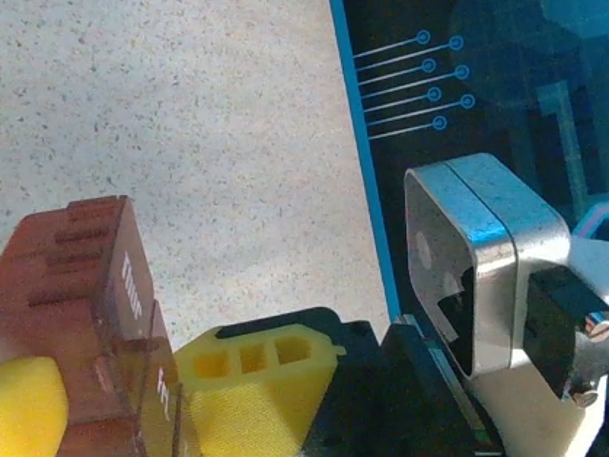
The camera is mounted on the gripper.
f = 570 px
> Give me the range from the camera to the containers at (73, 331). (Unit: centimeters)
9.4 centimeters
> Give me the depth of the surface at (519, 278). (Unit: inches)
4.7 inches
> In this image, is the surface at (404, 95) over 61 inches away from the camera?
No
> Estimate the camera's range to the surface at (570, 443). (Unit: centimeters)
13.3 centimeters
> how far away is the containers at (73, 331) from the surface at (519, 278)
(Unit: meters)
0.086 meters
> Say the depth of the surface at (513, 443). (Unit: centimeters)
14.9 centimeters
